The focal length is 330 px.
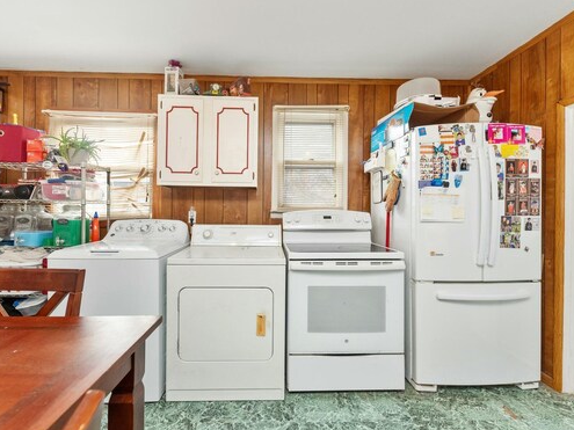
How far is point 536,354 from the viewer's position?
2.21m

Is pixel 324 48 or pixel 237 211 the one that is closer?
pixel 324 48

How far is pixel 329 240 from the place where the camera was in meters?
2.70

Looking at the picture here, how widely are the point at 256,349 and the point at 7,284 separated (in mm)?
1304

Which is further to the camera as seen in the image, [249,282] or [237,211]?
[237,211]

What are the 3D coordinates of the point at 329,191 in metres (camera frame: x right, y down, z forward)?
(0.39, -0.21, 3.03)

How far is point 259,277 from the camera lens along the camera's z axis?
79.6 inches

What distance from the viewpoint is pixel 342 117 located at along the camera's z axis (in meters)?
3.00

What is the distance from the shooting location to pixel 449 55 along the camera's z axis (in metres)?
2.59

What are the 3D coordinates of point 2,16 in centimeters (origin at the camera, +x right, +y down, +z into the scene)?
(-180, -126, 199)

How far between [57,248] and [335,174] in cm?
231

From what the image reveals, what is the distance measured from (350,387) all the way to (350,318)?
1.41 ft

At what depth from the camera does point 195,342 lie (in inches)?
78.0

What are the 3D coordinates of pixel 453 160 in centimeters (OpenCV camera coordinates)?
(106, -35, 213)

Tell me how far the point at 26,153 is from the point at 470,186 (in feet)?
10.1

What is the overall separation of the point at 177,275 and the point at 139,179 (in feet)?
4.31

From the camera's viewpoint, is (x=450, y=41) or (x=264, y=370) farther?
(x=450, y=41)

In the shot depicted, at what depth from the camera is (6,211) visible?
8.11 feet

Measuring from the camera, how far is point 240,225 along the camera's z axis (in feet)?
9.06

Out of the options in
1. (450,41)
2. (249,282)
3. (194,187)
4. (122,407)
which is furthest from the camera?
(194,187)

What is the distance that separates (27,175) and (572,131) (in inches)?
161

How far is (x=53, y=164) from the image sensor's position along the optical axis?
231 centimetres

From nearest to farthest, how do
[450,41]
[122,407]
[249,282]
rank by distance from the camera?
[122,407], [249,282], [450,41]
